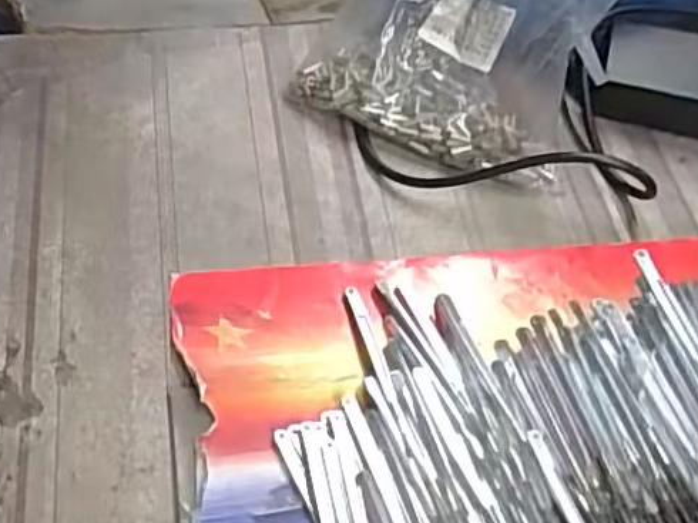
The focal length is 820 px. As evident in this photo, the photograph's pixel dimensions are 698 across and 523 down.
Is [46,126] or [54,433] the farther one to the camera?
[46,126]

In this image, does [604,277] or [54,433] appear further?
[604,277]

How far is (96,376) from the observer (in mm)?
394

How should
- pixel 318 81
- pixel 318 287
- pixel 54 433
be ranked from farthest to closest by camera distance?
pixel 318 81 → pixel 318 287 → pixel 54 433

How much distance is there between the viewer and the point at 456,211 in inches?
18.66

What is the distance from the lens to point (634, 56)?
0.507 meters

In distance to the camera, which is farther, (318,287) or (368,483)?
(318,287)

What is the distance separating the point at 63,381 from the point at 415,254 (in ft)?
0.647

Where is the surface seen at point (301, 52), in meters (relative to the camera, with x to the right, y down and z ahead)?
(-0.032, -0.133, 0.509)

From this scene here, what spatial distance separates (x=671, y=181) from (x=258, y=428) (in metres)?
0.289

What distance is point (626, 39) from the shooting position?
517 mm

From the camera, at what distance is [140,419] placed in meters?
0.386

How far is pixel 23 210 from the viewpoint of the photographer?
1.422 feet

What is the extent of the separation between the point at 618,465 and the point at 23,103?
375mm

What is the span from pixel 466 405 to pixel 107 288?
0.189m

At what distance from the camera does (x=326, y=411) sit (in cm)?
39.4

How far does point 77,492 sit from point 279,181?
0.651ft

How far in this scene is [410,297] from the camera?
443mm

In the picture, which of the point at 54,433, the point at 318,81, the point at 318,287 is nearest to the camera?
the point at 54,433

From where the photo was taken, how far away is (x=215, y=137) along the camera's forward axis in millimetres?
473

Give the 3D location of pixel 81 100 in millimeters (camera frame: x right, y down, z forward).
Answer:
(-162, -97, 474)

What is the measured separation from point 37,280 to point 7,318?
0.025 meters

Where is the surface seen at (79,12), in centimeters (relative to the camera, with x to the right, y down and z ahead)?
(-17.8, -16.4, 51.3)
